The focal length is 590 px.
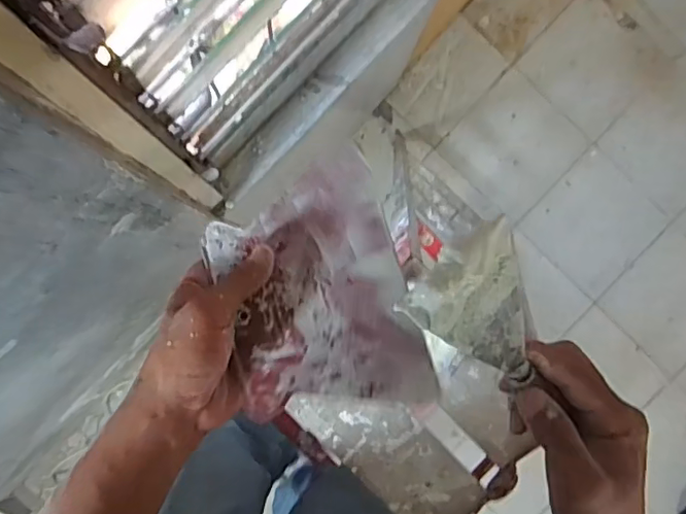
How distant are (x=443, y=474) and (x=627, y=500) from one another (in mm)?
416

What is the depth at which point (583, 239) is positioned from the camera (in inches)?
85.39

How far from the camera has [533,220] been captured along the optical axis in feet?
7.147

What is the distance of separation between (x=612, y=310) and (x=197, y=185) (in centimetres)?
176.7

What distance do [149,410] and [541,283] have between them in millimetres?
2039

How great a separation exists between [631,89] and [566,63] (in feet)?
0.763

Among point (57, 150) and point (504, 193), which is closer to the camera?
point (57, 150)

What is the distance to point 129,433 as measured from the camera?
34.5 centimetres

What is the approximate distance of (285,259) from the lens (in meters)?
0.389

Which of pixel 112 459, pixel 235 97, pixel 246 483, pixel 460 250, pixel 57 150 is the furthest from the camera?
pixel 235 97

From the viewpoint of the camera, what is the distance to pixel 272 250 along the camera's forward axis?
1.260 ft

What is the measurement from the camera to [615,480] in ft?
1.092

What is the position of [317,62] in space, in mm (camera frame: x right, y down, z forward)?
(-53, -393, 1227)

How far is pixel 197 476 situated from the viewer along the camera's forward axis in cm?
67.2

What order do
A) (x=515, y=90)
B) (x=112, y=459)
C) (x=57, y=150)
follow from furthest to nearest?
(x=515, y=90)
(x=57, y=150)
(x=112, y=459)

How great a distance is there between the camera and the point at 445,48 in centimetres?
215.2

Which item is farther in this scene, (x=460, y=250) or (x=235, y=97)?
(x=235, y=97)

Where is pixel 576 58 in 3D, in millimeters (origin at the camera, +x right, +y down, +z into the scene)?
(792, -673, 2113)

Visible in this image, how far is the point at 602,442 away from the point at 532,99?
1976 mm

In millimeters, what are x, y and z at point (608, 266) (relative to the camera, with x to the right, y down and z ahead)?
(962, 39, 2209)

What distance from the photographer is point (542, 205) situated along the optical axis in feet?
7.100

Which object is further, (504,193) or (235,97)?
(504,193)

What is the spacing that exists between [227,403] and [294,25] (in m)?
0.889
